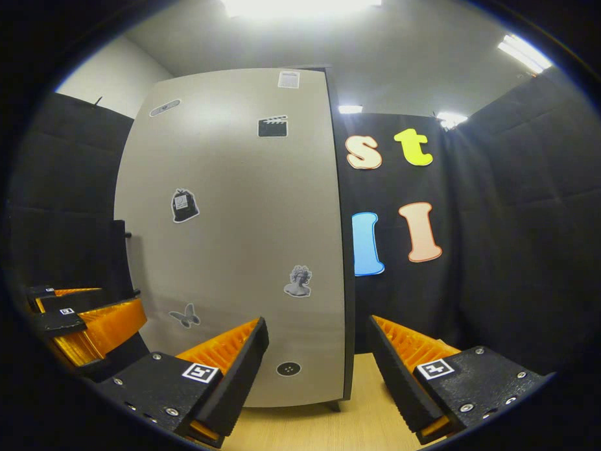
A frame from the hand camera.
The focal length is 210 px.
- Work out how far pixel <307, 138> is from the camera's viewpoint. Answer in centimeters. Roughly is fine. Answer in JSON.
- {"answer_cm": 28}
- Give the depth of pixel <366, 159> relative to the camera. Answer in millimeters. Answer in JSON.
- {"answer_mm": 1004}
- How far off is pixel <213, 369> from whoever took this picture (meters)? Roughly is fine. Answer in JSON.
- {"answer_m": 0.07}
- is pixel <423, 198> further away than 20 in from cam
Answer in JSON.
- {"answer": true}
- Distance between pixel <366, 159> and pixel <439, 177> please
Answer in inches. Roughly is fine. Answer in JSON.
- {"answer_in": 16}
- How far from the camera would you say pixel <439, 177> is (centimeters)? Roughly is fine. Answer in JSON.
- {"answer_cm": 88}
